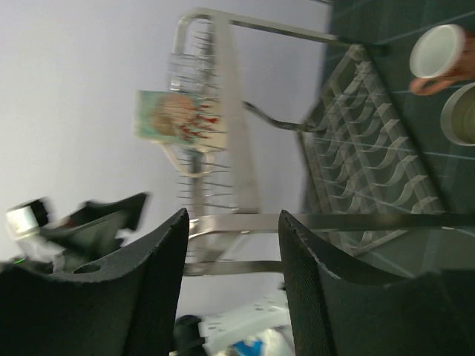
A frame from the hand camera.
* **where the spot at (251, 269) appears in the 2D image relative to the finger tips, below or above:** below
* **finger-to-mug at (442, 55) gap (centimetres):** 41.0
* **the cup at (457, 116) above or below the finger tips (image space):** above
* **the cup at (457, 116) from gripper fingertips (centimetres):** 38.7
